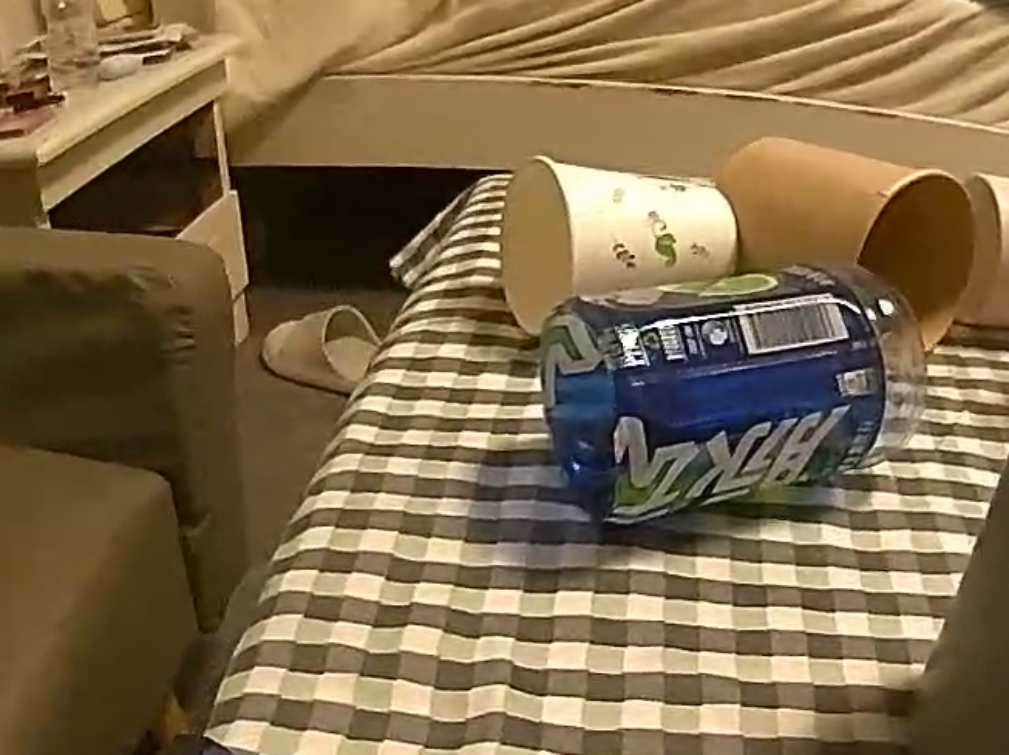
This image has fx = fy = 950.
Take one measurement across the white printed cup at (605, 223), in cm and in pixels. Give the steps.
True size ~ 9.3 cm
Edge pixels: (503, 255), (719, 189)
Apparent size = sqrt((719 - 503)**2 + (255 - 189)**2) = 226 px
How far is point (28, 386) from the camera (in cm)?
63.1
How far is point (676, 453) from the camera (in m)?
0.262
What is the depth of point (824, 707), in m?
0.244
